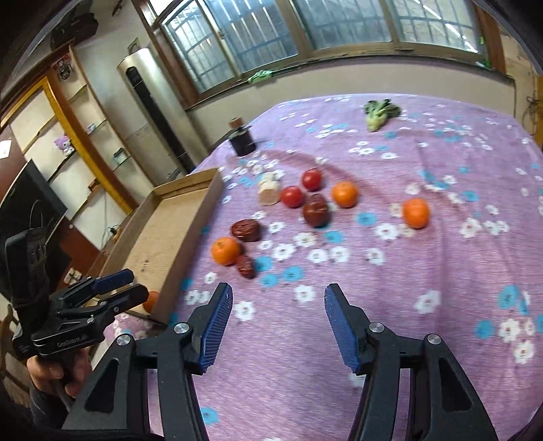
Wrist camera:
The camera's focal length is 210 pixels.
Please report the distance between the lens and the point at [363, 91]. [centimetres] Depth: 98.6 centimetres.
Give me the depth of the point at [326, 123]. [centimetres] About 44.9 centimetres.
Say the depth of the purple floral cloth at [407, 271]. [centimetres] It's 16.9 centimetres away.
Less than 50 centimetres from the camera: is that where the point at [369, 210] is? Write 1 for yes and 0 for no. 1
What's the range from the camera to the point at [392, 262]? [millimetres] About 182 millimetres.
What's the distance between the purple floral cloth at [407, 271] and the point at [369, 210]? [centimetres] The distance is about 9.3 centimetres.
